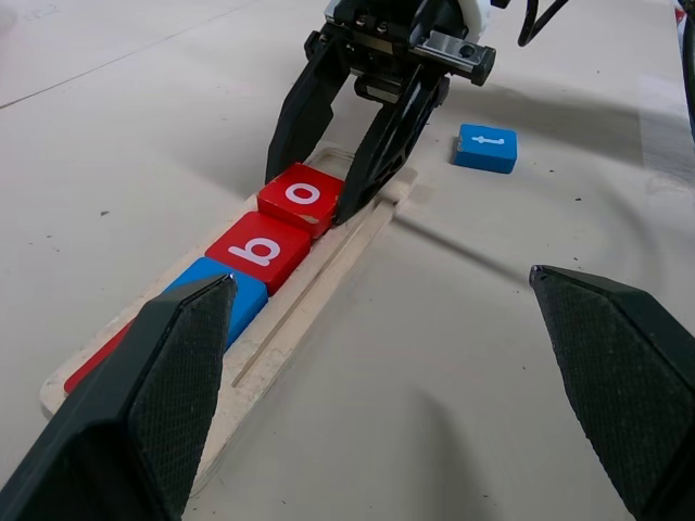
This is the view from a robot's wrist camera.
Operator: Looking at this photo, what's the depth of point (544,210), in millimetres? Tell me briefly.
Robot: Measured from the camera, point (544,210) is 211 mm away.
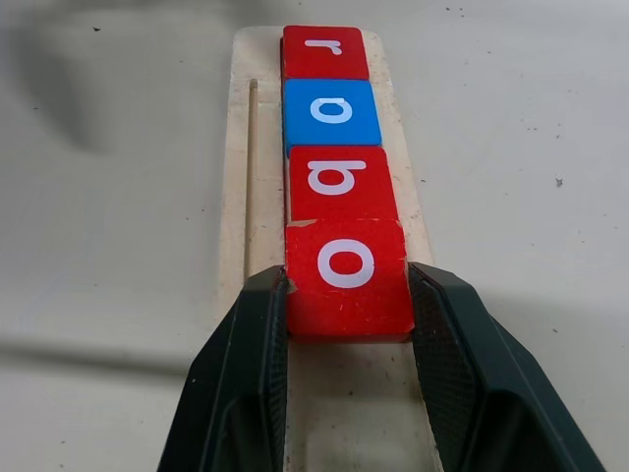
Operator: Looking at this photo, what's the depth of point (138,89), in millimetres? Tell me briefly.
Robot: Measured from the camera, point (138,89) is 150 mm away.
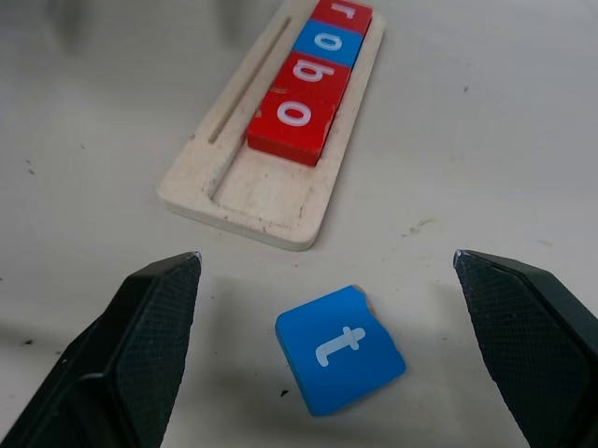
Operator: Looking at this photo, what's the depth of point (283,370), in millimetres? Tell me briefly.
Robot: Measured from the camera, point (283,370) is 114 mm away.
